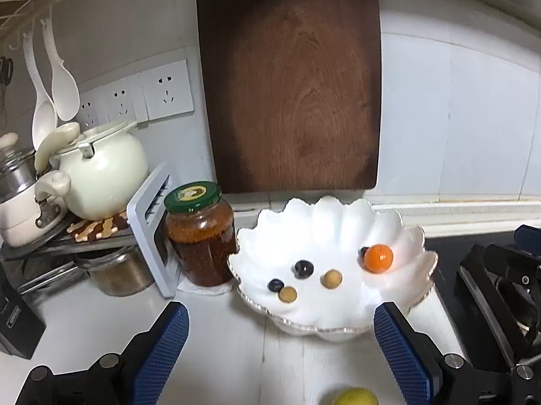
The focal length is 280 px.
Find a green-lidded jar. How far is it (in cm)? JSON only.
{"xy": [200, 220], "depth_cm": 35.5}
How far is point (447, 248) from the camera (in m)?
0.438
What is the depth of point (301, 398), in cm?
26.2
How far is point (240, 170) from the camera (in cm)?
44.1
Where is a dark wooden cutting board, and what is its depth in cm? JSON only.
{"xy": [290, 46], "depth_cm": 33.0}
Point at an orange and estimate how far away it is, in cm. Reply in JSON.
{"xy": [377, 257], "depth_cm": 38.9}
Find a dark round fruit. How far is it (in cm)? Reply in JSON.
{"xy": [302, 267], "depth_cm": 39.8}
